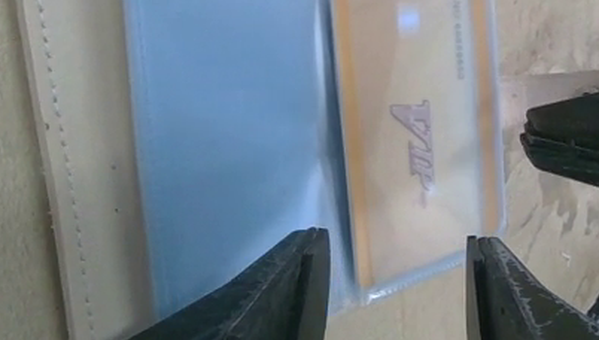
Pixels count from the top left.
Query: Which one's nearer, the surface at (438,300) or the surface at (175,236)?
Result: It looks like the surface at (175,236) is nearer.
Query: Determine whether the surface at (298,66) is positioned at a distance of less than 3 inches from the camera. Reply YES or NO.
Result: NO
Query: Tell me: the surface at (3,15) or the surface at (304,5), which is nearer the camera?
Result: Should be the surface at (3,15).
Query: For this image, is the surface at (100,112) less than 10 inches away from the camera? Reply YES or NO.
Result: YES
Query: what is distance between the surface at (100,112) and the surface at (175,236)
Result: It comes to 1.2 inches.
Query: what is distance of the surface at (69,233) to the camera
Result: The camera is 5.8 inches from the surface at (69,233).
